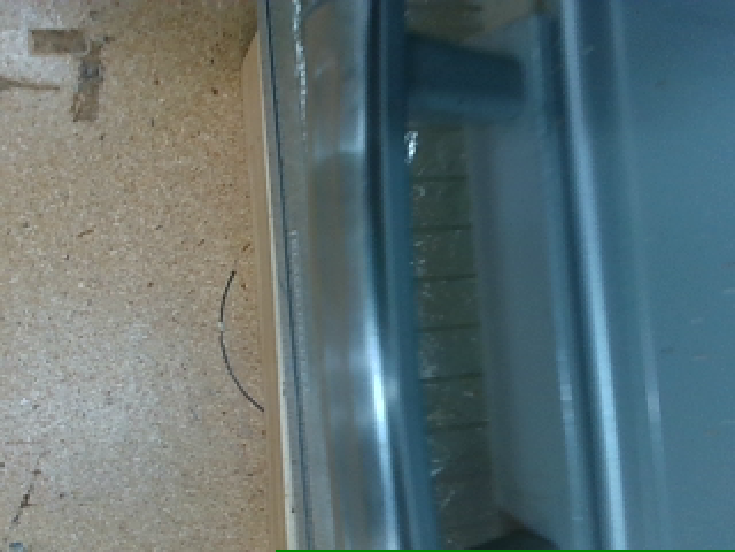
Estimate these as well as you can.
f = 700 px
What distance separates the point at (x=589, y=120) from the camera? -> The depth is 144 millimeters.
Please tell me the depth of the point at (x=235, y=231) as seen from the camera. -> I'd say 361 millimeters.
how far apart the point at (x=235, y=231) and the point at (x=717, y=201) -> Just about 256 millimeters.
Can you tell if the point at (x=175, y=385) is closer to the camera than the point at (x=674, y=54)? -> nope
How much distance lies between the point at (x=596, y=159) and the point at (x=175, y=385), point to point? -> Roughly 267 millimeters in a straight line.
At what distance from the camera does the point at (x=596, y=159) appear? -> Around 144 millimeters.
